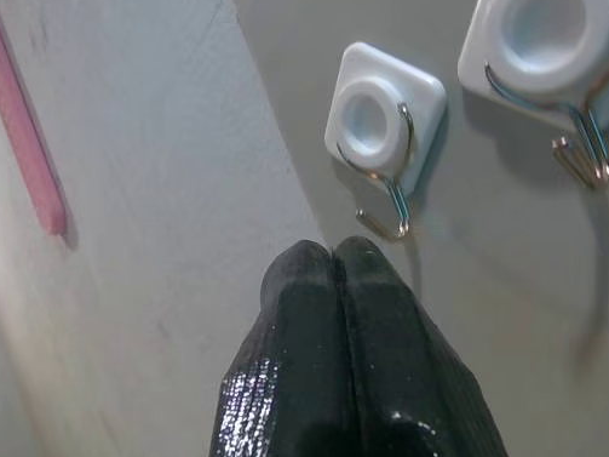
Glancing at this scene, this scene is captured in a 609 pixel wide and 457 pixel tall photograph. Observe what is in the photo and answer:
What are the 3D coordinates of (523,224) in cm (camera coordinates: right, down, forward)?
(5.7, -0.1, 12.8)

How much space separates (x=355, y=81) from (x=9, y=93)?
0.481 m

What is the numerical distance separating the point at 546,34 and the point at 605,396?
0.089 metres

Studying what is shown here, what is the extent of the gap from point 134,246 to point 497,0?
323 mm

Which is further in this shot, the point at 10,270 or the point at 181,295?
the point at 10,270

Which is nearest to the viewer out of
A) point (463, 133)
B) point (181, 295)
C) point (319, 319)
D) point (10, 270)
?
point (319, 319)

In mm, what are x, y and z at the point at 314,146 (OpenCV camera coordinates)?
(4, -31, 187)

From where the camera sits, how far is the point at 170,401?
40.1 cm

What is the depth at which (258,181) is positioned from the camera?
0.224 metres

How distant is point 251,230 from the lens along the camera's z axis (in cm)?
23.9

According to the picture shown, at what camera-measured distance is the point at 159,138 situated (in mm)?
290

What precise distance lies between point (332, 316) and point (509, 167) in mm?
81

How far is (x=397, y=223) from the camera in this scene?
16.2cm

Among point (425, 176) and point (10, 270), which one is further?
point (10, 270)

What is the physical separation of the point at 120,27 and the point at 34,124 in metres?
0.263

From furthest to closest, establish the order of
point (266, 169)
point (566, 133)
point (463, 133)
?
point (266, 169), point (463, 133), point (566, 133)

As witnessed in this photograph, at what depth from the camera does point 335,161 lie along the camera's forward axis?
0.179 metres

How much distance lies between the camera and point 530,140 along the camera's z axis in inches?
4.77

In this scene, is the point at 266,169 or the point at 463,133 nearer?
the point at 463,133

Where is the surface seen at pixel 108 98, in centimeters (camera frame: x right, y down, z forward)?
(-13.4, -8.8, 33.1)

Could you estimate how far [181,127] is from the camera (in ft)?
0.874

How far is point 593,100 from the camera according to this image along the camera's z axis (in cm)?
10.8

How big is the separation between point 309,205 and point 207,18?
99 mm
